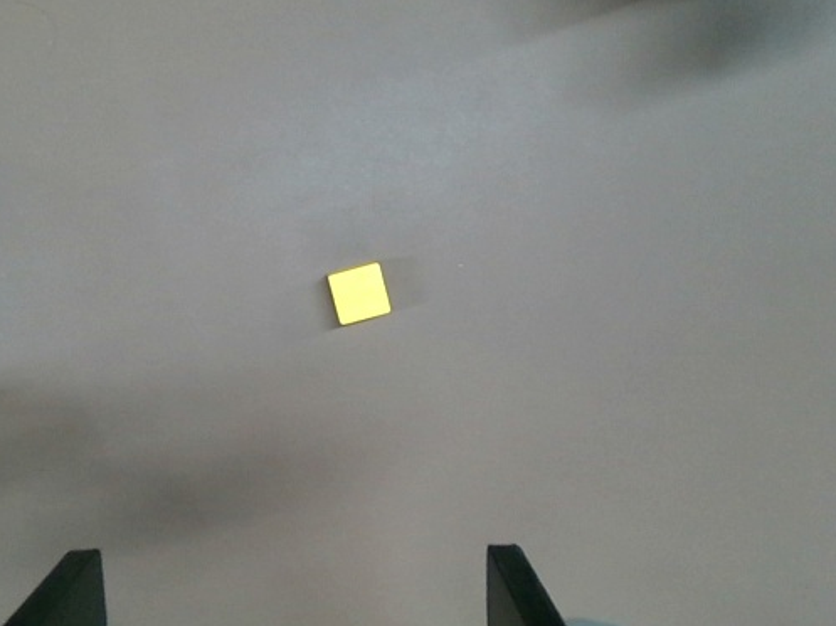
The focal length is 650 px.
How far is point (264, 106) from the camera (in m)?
0.639
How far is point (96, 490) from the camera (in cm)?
68.2
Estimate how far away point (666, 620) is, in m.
0.728
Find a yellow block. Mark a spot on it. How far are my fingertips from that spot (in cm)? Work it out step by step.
Where the fingertips would meet: at (295, 559), depth ≈ 16.4 cm
Yellow block: at (359, 290), depth ≈ 62.9 cm
Forward = object depth - fingertip depth = 62.9 - 16.4 = 46.5 cm
Right of the fingertips ≈ 3.0 cm
Down from the fingertips ≈ -9.1 cm
Distance = √(forward² + right² + down²) = √(46.5² + 3.0² + (-9.1)²) = 47.5 cm
